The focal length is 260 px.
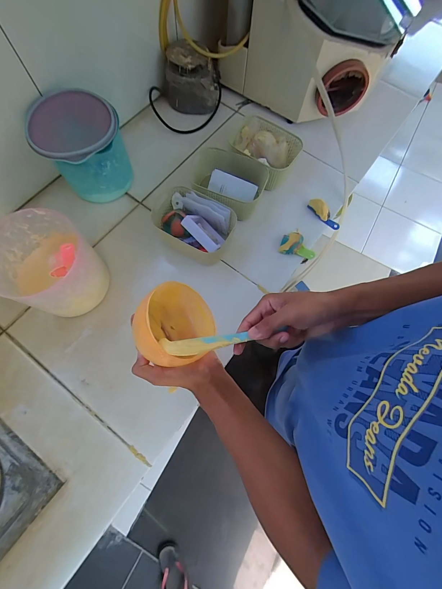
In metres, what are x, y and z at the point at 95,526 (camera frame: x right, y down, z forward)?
(-0.207, 0.384, 0.426)

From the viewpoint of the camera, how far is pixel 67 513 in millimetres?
430

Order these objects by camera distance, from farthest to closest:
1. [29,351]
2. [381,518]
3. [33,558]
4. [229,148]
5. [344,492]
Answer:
1. [229,148]
2. [29,351]
3. [33,558]
4. [344,492]
5. [381,518]

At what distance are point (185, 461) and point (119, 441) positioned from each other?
926 millimetres

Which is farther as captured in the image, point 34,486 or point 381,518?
point 34,486

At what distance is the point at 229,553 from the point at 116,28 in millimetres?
1928

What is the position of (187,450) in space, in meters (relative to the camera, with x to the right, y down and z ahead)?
(-0.162, 0.753, 1.246)

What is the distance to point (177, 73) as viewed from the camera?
65.0 cm

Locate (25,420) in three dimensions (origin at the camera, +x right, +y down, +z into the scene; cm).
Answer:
(-35.9, 23.1, 47.4)

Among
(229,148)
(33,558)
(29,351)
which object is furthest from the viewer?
(229,148)

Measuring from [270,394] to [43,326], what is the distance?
1.600ft

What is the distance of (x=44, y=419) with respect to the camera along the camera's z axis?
1.558 ft

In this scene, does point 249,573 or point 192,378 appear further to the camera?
point 249,573

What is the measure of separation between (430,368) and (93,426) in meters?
0.519

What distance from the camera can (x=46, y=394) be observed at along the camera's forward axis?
1.610 feet

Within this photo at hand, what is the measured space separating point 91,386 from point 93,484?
16.2 centimetres

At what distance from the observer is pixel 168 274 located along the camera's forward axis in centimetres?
68.2

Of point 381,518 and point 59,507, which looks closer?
point 381,518

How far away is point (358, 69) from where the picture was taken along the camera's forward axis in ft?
1.886

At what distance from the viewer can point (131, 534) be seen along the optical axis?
1.086 meters

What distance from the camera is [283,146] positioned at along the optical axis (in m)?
0.618

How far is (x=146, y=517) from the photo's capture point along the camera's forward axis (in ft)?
3.567

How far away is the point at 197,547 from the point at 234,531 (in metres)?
0.172
